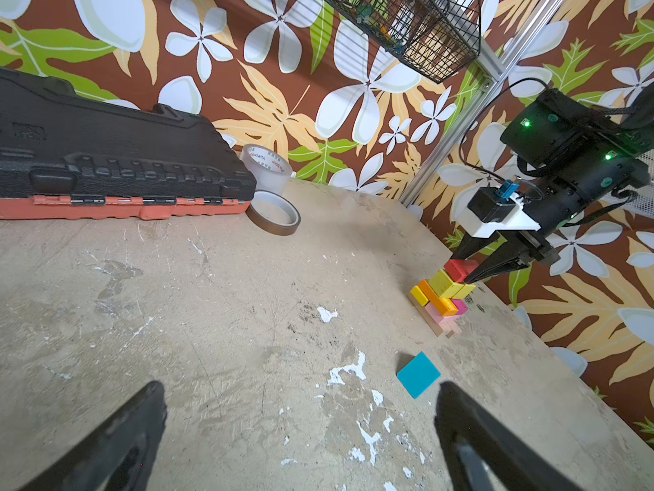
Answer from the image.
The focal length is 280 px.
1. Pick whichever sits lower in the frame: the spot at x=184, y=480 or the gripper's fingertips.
the spot at x=184, y=480
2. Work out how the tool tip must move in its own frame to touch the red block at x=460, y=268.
right by 23.6 centimetres / down by 12.2 centimetres / forward by 27.5 centimetres
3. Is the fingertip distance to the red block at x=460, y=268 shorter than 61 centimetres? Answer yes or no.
yes
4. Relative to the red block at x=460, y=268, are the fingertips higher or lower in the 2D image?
lower
